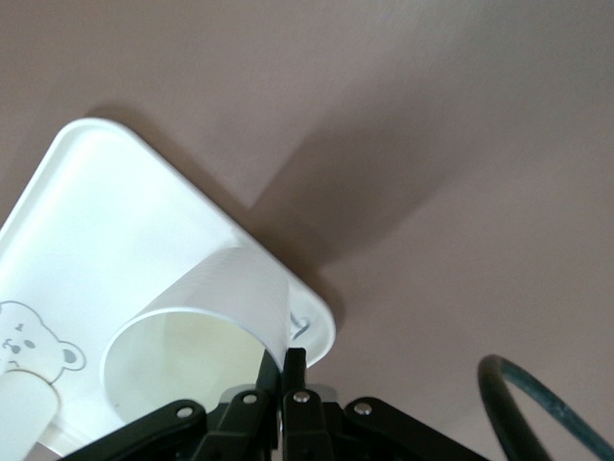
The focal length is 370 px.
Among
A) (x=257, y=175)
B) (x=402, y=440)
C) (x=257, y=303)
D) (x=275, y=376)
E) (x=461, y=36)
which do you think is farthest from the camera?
(x=257, y=175)

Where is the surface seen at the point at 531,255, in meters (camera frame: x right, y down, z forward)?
(0.137, 0.015, 0.228)

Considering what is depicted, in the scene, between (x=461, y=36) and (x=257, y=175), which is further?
(x=257, y=175)

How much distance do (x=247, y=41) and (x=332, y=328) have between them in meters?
0.183

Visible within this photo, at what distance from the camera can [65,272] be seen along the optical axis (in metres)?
0.271

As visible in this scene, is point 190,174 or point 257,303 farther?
point 190,174

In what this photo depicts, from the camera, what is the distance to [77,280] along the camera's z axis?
0.898 ft

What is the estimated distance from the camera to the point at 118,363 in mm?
143

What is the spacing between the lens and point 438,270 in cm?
23.9

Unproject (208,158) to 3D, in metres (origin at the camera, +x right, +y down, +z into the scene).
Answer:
(-0.062, -0.045, 0.227)

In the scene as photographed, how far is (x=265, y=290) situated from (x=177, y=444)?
83 millimetres

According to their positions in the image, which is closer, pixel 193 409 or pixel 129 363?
pixel 193 409

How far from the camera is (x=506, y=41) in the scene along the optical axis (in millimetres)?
185

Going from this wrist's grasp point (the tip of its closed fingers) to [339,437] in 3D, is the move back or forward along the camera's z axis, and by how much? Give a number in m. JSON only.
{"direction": "back", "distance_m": 0.057}

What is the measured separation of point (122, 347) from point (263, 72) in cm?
15.3

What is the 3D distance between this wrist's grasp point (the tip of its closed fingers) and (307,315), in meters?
0.096

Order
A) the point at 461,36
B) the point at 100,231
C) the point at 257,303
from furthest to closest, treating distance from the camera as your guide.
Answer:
1. the point at 100,231
2. the point at 461,36
3. the point at 257,303

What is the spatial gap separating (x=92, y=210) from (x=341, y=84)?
0.181 meters

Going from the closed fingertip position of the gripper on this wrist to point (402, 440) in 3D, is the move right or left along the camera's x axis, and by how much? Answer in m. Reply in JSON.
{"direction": "right", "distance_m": 0.035}

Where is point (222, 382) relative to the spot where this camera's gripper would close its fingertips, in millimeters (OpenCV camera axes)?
(-31, 13, 16)

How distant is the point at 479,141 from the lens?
0.205 meters

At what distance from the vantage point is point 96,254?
26.1 centimetres

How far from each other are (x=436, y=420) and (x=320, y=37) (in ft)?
0.935

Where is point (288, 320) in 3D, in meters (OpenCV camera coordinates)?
(-0.011, 0.045, 0.188)

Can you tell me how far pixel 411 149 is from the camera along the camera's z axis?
0.693 feet

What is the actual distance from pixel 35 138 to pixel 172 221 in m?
0.100

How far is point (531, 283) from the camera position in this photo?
0.236m
